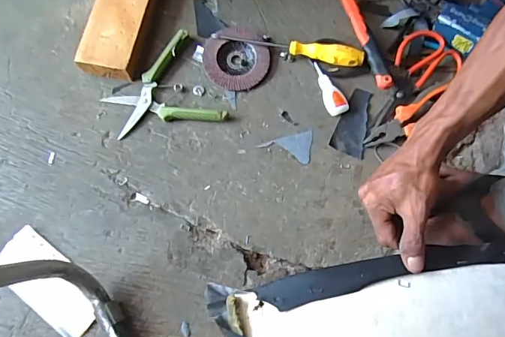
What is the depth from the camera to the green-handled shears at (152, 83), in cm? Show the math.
Edge pixels: (185, 30), (119, 141)
True size parallel to the image plane ≈ 18.5 cm
Size in pixels = √((185 - 119)² + (141 - 30)²) = 129 px
Focal length ≈ 420 px
Distance from the camera = focal length × true size / size in pixels = 420 × 18.5 / 129 = 60.2 cm
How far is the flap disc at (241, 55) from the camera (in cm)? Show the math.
Edge pixels: (202, 59), (271, 59)
True size parallel to the image plane ≈ 10.2 cm
Size in pixels = 271 - 202 = 69 px
Distance from the camera = focal length × true size / size in pixels = 420 × 10.2 / 69 = 62.1 cm
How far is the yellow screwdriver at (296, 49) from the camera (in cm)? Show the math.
Edge pixels: (214, 35), (365, 60)
True size parallel to the image plane ≈ 22.6 cm
Size in pixels = √((365 - 214)² + (60 - 35)²) = 153 px
Distance from the camera = focal length × true size / size in pixels = 420 × 22.6 / 153 = 62.0 cm
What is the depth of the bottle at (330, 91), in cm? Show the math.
Edge pixels: (313, 61), (344, 113)
True size parallel to the image plane ≈ 9.0 cm
Size in pixels = √((344 - 313)² + (113 - 61)²) = 61 px
Distance from the camera = focal length × true size / size in pixels = 420 × 9.0 / 61 = 62.0 cm
